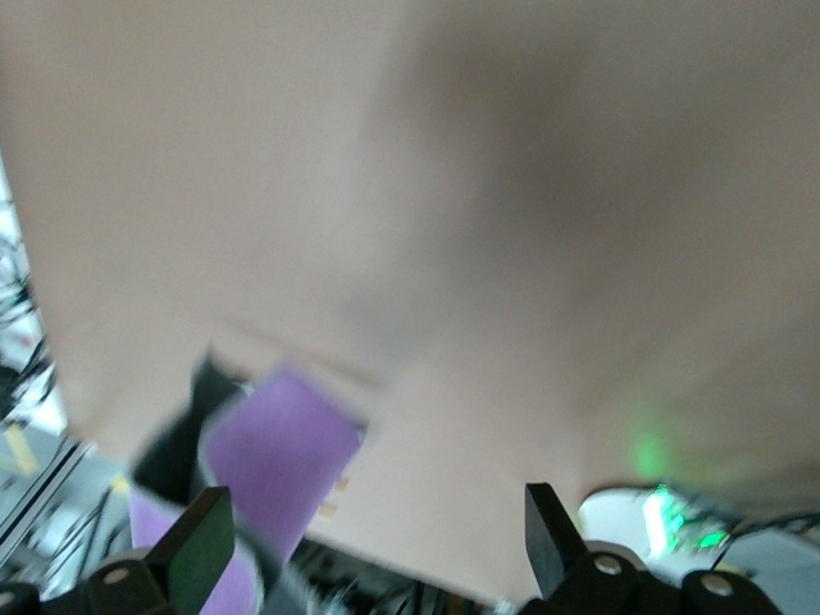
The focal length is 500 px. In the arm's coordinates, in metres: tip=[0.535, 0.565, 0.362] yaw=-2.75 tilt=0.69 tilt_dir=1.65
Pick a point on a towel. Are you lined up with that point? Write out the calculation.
Towel: at (276, 463)
Going straight down, the gripper lands at: (500, 90)
Error right in the picture ≈ -0.079 m
Error up in the picture ≈ -0.096 m
Picture right, in the arm's axes = (cos(yaw), sin(yaw)) = (cos(-2.75), sin(-2.75)) = (-0.924, -0.382)
Picture up, in the arm's axes = (-sin(yaw), cos(yaw)) = (0.382, -0.924)
Move = error right × picture right + error up × picture up = -0.079 × (-0.924, -0.382) + (-0.096) × (0.382, -0.924) = (0.036, 0.119) m
Goal = tip + move = (0.535, 0.565) + (0.036, 0.119) = (0.571, 0.684) m
Distance to move = √(0.036² + 0.119²) = 0.124 m
Lined up (within 0.02 m)? 0.124 ≥ 0.02, so no
